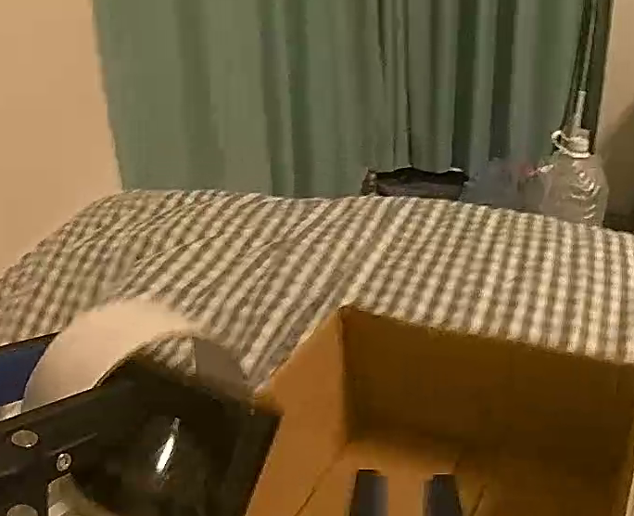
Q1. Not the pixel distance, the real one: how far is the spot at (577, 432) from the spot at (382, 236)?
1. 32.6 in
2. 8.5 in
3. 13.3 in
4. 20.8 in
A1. 3

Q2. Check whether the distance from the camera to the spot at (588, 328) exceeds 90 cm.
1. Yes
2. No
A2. 2

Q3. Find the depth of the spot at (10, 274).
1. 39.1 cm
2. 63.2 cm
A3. 2

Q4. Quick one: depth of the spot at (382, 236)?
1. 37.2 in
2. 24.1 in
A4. 2

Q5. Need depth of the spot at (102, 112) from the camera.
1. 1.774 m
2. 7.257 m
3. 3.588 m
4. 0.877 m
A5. 4

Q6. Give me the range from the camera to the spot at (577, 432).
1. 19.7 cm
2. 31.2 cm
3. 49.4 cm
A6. 2

